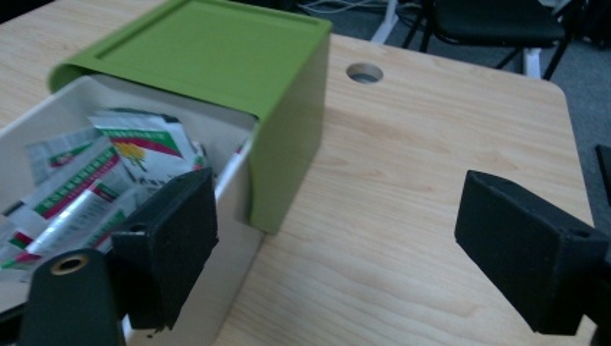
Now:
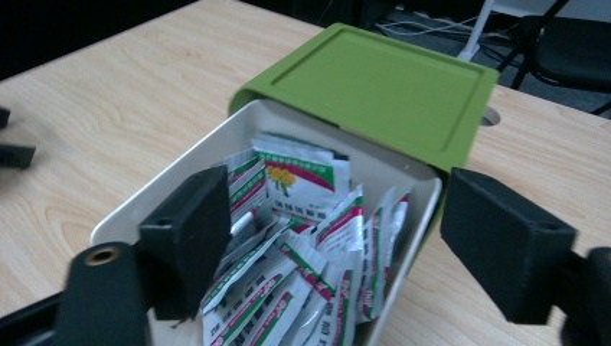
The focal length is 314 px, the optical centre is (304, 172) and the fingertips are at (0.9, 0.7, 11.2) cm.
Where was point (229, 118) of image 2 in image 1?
[52, 98]
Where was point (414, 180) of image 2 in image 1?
[246, 132]
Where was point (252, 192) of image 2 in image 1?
[102, 171]
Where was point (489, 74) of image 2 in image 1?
[323, 25]
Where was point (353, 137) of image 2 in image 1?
[182, 99]
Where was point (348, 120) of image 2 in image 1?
[169, 81]
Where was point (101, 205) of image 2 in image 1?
out of view
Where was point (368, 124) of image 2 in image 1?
[188, 83]
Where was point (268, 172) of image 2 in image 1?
[118, 149]
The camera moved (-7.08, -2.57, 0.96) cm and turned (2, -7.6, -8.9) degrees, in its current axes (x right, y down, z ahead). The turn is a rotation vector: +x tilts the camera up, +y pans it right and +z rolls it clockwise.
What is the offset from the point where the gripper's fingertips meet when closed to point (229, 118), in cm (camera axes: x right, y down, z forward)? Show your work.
Match in image 1: (52, 98)
Lens distortion: small
Without the rotation = (52, 98) rotated by (-2, 7.6, 8.9) degrees = (128, 84)
Parallax in x = 128 - 229 = -101 px
Pixels from centre = 128 - 304 = -176 px
Depth = (focal length * move right - pixels from centre * move ahead) / parallax = (314 * (-7.08) - (-176) * 0.96) / (-101) = (-2223.12 - (-168.96)) / (-101) = -2054.16 / (-101) = 20.3 cm
Right of the camera = (x - centre x) * depth / focal length = (229 - 304) * 20.3 / 314 = -4.8 cm
Down from the camera = (y - centre y) * depth / focal length = (118 - 172) * 20.3 / 314 = -3.5 cm
Offset = (right, down, depth) - fingertips = (-4.8, -3.5, 20.3) - (0.9, 0.7, 11.2) = (-5.7, -4.2, 9.1) cm
Between the fingers? no
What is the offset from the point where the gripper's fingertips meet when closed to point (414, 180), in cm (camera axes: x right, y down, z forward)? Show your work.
Match in image 1: (246, 132)
Lens distortion: small
Without the rotation = (246, 132) rotated by (-2, 7.6, 8.9) degrees = (294, 138)
Parallax in x = 294 - 414 = -120 px
Pixels from centre = 294 - 304 = -10 px
Depth = (focal length * move right - pixels from centre * move ahead) / parallax = (314 * (-7.08) - (-10) * 0.96) / (-120) = (-2223.12 - (-9.6)) / (-120) = -2213.52 / (-120) = 18.4 cm
Right of the camera = (x - centre x) * depth / focal length = (414 - 304) * 18.4 / 314 = 6.4 cm
Down from the camera = (y - centre y) * depth / focal length = (180 - 172) * 18.4 / 314 = 0.5 cm
Offset = (right, down, depth) - fingertips = (6.4, 0.5, 18.4) - (0.9, 0.7, 11.2) = (5.5, -0.2, 7.2) cm
Between the fingers? no
